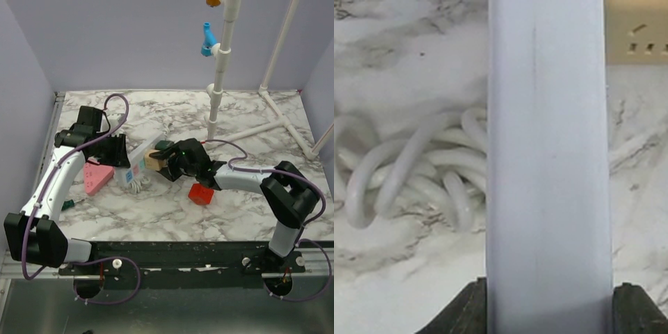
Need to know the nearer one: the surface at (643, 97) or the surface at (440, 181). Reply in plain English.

Measured from the camera, the closer of the surface at (643, 97) and the surface at (440, 181) is the surface at (440, 181).

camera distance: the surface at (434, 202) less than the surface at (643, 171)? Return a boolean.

true

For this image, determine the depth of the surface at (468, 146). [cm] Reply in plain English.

Looking through the camera, the surface at (468, 146) is about 27.8 cm away.

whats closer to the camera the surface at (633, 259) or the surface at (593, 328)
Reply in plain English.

The nearer to the camera, of the surface at (633, 259) and the surface at (593, 328), is the surface at (593, 328).

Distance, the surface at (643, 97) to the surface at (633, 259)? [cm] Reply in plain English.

distance from the surface at (643, 97) to the surface at (633, 259) is roughly 9.8 cm

